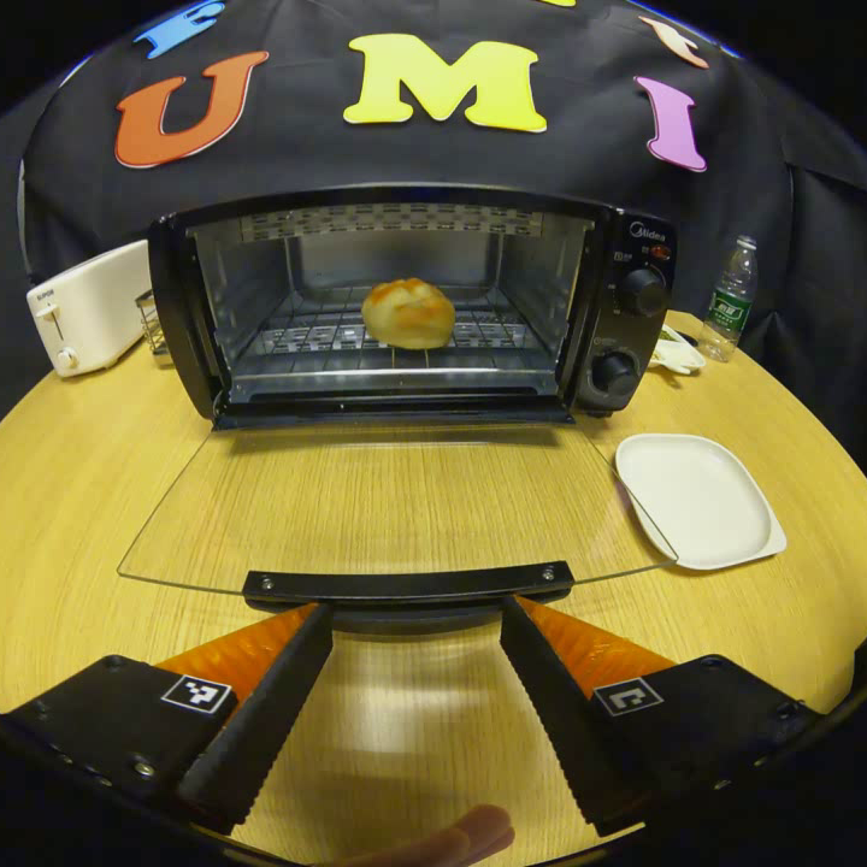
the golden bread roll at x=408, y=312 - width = 6.5 centimeters
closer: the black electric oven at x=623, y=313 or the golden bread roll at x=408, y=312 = The black electric oven
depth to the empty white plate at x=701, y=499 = 22.3 centimeters
